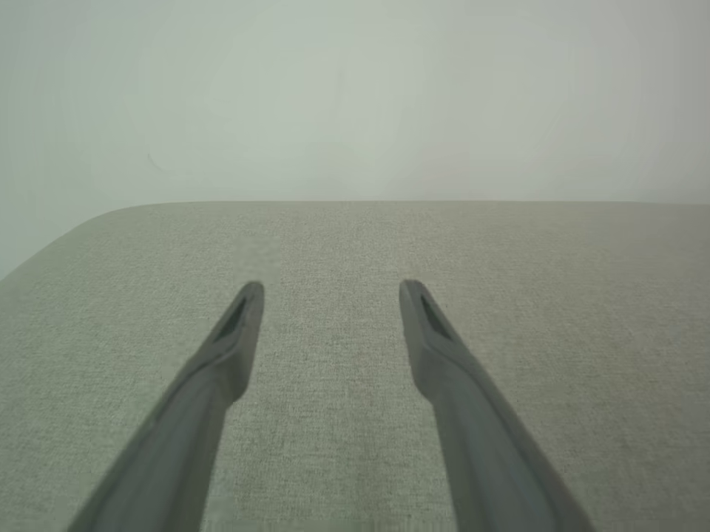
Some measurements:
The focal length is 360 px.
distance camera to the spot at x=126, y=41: 20.6 inches
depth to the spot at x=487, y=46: 21.7 inches
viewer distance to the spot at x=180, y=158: 24.0 inches
